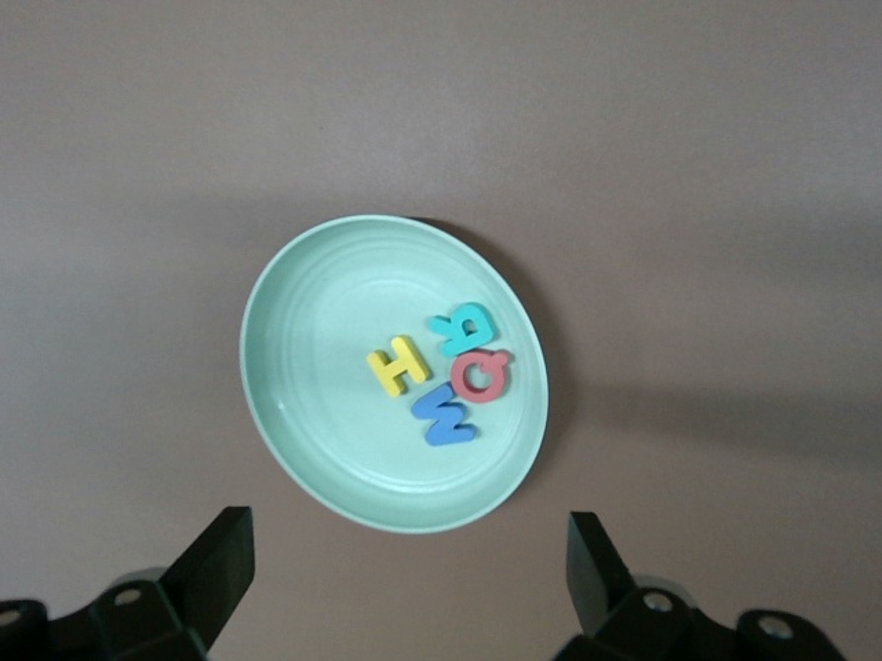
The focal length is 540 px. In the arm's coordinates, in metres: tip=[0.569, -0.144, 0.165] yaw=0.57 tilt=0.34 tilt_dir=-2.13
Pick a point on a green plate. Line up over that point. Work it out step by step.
Green plate: at (317, 453)
Where the gripper would land: (512, 381)
Gap right in the image ≈ -0.133 m
Gap up in the image ≈ -0.063 m
Image right, in the arm's axes = (cos(yaw), sin(yaw)) = (cos(0.57), sin(0.57)) = (0.842, 0.540)
Image up, in the arm's axes = (-sin(yaw), cos(yaw)) = (-0.540, 0.842)
Move = gap right × image right + gap up × image up = -0.133 × (0.842, 0.540) + (-0.063) × (-0.540, 0.842) = (-0.078, -0.125) m
New position = tip + move = (0.569, -0.144) + (-0.078, -0.125) = (0.491, -0.269) m
Distance to move = √((-0.078)² + (-0.125)²) = 0.147 m
Lined up before moving (within 0.02 m)? 0.147 ≥ 0.02, so no
